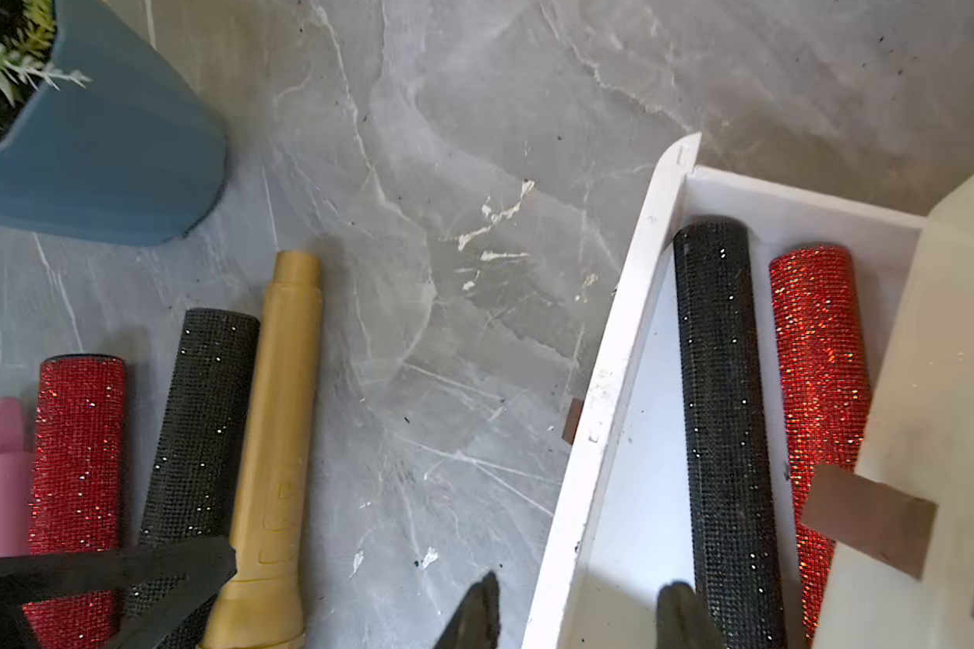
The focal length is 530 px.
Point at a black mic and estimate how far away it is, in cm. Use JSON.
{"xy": [723, 408], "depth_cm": 24.3}
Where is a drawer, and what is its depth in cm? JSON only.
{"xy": [619, 329], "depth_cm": 21.3}
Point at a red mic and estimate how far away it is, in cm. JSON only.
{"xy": [820, 368], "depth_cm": 23.8}
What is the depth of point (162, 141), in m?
0.302
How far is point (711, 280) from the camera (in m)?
0.256
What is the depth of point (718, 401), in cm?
24.4
